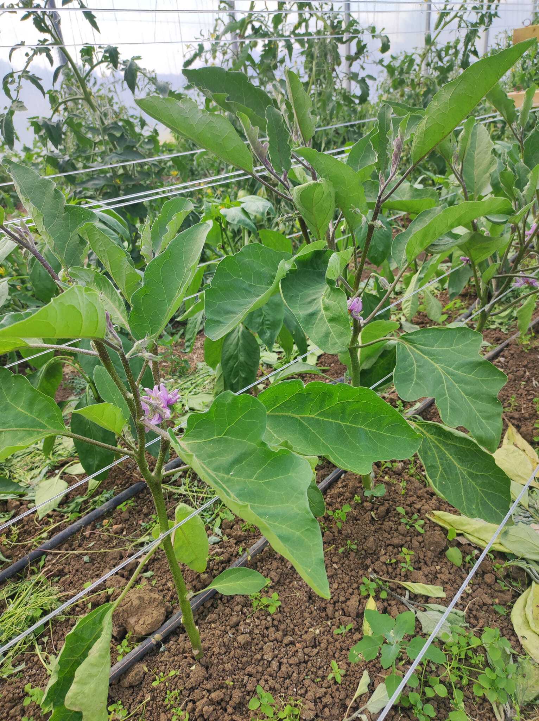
How much more distant than the large green leaf seen at (257, 479) is the yellowing leaf seen at (469, 528)?
~0.345 meters
What is the true 3D distance from the large green leaf seen at (257, 479) to the spot at pixel (341, 591)?
~0.352 meters
Does the spot at pixel (341, 591) or the green stem seen at (176, 571) sit farther from the camera?
the spot at pixel (341, 591)
Estimate depth: the drip irrigation tube seen at (200, 597).
~0.812 meters
